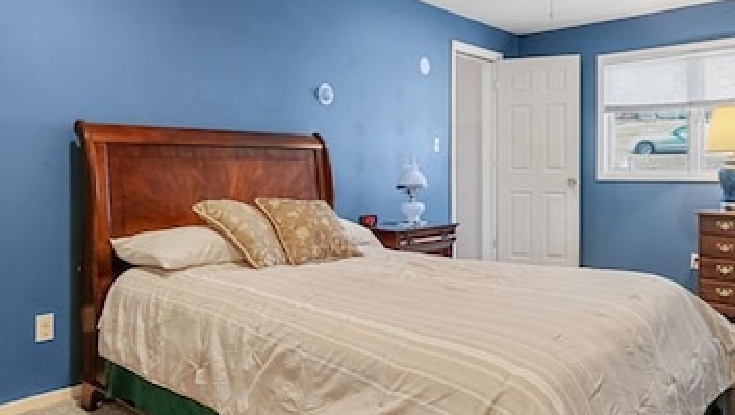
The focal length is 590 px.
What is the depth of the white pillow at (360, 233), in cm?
348.2
